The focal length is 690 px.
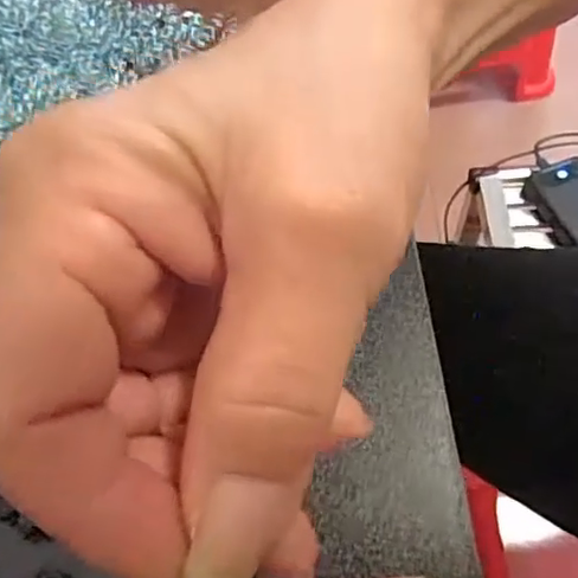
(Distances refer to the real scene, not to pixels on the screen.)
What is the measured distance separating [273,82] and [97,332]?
0.168 ft

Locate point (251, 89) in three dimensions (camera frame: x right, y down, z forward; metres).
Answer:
(-0.006, -0.034, 0.116)

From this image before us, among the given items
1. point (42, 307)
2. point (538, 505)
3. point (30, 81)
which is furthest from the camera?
point (538, 505)

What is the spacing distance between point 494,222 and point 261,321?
0.693 m

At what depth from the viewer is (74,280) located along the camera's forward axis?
10.3cm

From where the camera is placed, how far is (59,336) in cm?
10.2

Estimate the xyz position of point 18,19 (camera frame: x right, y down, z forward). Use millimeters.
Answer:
(-110, -109, 273)

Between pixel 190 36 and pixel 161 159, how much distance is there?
19.4 cm

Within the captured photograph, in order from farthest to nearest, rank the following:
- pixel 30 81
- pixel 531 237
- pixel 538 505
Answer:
pixel 531 237, pixel 538 505, pixel 30 81

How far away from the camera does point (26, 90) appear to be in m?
0.260

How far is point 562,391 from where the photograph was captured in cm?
48.7

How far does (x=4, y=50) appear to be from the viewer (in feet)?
0.884

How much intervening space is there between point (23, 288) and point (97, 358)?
0.015 metres

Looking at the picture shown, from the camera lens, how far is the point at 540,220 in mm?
749

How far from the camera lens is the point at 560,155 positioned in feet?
2.566

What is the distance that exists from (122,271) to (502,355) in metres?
0.435

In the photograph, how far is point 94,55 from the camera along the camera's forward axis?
27.2cm

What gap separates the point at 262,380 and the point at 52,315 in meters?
0.033

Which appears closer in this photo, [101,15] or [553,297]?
[101,15]

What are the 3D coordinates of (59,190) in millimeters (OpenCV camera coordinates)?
(-35, -15, 105)

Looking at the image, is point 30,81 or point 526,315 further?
point 526,315

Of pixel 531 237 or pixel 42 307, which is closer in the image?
pixel 42 307

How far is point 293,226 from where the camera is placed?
0.106 meters
